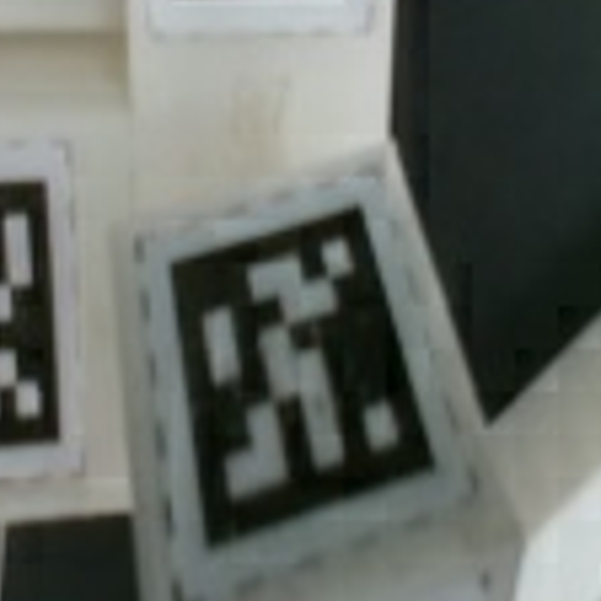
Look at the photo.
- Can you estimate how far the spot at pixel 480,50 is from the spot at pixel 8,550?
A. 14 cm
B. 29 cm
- A
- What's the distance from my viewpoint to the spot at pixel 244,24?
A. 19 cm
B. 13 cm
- B
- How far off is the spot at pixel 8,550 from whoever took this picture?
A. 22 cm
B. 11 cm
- A
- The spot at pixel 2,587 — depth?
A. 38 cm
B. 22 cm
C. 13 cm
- B
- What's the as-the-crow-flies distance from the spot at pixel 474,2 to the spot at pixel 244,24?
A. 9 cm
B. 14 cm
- A
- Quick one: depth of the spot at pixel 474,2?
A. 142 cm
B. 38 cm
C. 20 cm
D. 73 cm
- C
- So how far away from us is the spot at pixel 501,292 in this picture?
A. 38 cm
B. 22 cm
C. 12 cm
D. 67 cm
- B
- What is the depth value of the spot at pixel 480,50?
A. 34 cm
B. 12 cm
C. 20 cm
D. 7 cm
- C
